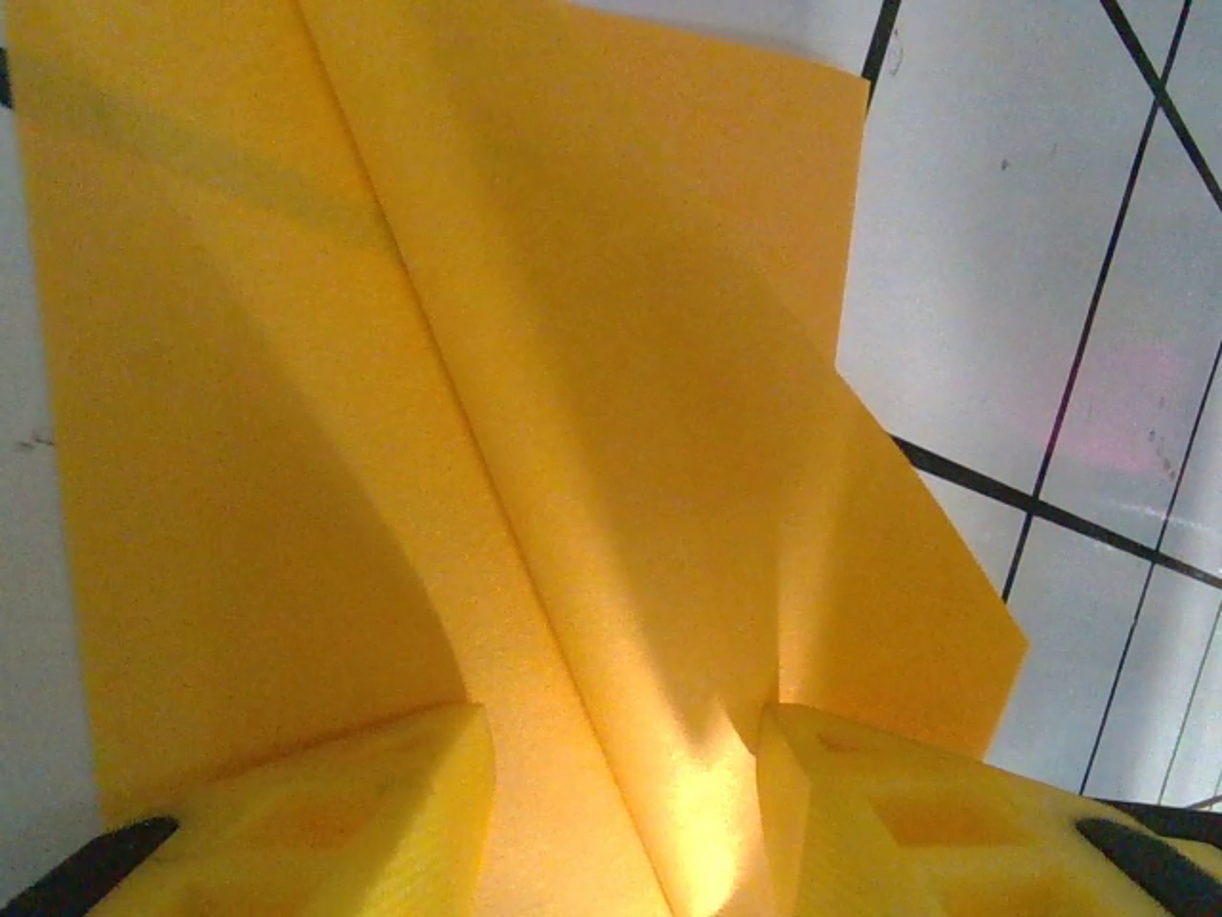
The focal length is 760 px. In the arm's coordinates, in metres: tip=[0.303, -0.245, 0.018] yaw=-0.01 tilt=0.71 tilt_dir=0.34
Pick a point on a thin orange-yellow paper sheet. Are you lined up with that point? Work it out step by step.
Thin orange-yellow paper sheet: at (447, 409)
Going straight down, the gripper lands at: (572, 704)
Gap right in the picture: about -0.015 m
Gap up in the picture: about 0.042 m
Picture right, in the arm's axes = (cos(yaw), sin(yaw)) = (cos(-0.01), sin(-0.01)) = (1.000, -0.010)
Picture up, in the arm's axes = (-sin(yaw), cos(yaw)) = (0.010, 1.000)
Move = gap right * picture right + gap up * picture up = -0.015 * (1.000, -0.010) + 0.042 * (0.010, 1.000) = (-0.015, 0.042) m
New position = tip + move = (0.303, -0.245) + (-0.015, 0.042) = (0.288, -0.203) m
Distance to move = sqrt((-0.015)^2 + 0.042^2) = 0.045 m
Lined up (within 0.02 m)? 0.045 >= 0.02, so no
